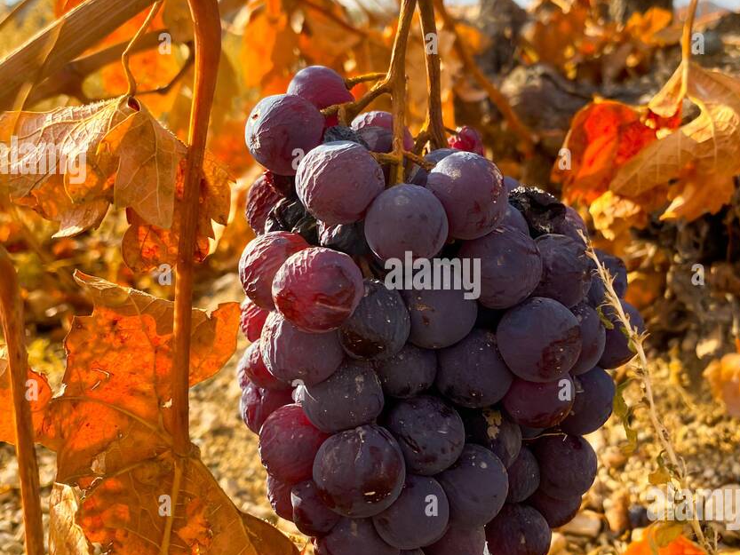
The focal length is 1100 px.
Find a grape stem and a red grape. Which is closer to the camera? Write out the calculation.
Grape stem: pixel (190, 197), depth ≈ 24.8 cm
Red grape: pixel (318, 289), depth ≈ 21.6 cm
Comparison: 21.6 < 24.8
Answer: red grape
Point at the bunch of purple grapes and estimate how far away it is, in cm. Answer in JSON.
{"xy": [417, 369], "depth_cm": 23.0}
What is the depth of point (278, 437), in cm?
23.9
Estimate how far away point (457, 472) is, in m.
0.234
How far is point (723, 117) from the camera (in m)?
0.337
